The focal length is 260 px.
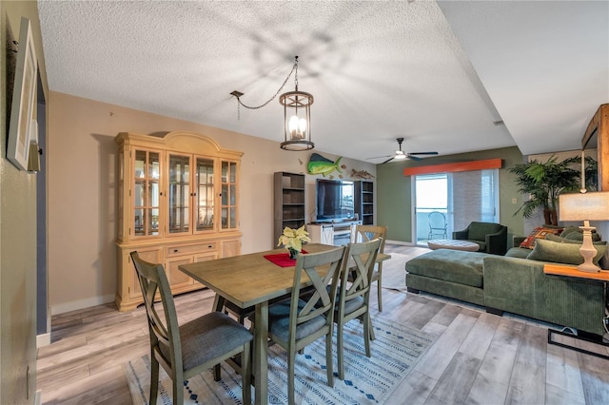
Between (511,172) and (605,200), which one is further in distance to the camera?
(511,172)

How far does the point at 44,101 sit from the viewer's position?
2332 millimetres

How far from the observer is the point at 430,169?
6.56 meters

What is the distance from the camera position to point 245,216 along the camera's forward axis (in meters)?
4.48

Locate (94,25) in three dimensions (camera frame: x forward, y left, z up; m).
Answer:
(1.80, 1.47, 1.24)

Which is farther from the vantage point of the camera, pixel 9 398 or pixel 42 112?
pixel 42 112

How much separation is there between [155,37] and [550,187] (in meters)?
6.44

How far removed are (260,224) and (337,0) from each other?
3678mm

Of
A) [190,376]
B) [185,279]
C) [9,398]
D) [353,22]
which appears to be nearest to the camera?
[9,398]

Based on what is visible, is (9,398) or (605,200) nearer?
(9,398)

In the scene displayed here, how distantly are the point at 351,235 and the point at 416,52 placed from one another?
4.15m

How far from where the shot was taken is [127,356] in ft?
6.77

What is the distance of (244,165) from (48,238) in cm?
263

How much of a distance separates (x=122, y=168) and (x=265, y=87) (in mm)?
1933

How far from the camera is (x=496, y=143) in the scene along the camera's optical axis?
5.24m

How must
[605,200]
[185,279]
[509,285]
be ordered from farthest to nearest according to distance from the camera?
[185,279]
[509,285]
[605,200]

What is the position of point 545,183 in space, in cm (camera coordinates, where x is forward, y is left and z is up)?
(479, -449, 36)

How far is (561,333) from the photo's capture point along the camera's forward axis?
231cm

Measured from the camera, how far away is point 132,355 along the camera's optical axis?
2.09 meters

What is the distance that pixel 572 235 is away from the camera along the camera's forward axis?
3291 mm

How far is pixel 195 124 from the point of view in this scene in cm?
390

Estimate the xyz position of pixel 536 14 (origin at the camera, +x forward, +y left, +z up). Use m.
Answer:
(1.44, -1.30, 1.05)

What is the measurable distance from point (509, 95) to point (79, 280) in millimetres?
4964
